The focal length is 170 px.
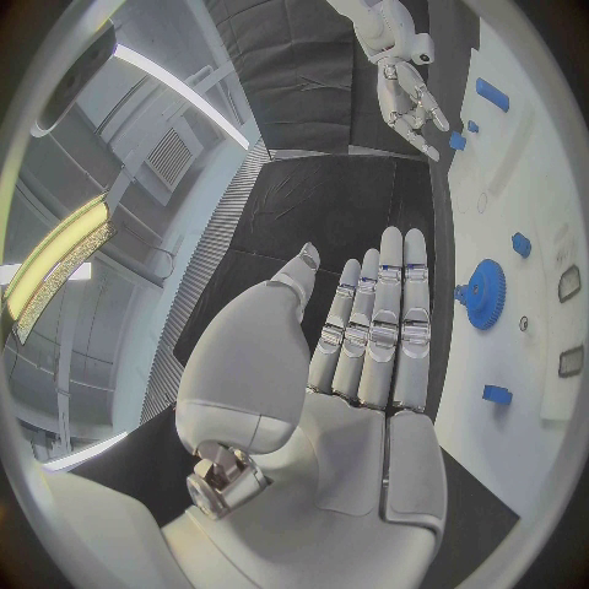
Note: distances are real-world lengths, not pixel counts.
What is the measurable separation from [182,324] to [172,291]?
439 mm

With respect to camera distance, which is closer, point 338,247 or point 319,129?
point 338,247

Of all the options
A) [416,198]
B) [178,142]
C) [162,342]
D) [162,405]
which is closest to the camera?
[416,198]

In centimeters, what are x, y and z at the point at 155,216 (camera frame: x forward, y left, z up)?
(172.8, 199.6, 89.4)

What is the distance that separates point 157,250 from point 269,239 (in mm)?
2003

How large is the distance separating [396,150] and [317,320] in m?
1.052

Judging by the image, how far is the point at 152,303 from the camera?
4.970ft

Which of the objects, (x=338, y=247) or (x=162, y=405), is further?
(x=162, y=405)

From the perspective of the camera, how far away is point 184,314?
1213mm

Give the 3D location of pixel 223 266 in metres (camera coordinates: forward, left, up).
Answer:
(1.063, 0.502, 0.160)

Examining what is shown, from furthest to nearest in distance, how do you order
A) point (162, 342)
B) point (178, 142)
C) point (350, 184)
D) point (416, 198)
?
point (178, 142) > point (162, 342) > point (350, 184) > point (416, 198)

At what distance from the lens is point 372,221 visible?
2.438 ft

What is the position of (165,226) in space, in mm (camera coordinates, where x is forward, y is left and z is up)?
(1886, 1923, 812)

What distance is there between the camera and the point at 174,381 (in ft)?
3.493

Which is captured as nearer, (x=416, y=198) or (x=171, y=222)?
(x=416, y=198)

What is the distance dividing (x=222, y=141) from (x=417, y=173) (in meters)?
2.566

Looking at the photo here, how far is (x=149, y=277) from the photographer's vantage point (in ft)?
5.228

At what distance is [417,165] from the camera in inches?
28.67

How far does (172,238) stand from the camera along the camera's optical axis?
1.700 metres

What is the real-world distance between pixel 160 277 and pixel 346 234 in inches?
82.35

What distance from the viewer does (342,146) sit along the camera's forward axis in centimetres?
97.4

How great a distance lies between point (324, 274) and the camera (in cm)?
77.7

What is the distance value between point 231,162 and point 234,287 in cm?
147.6
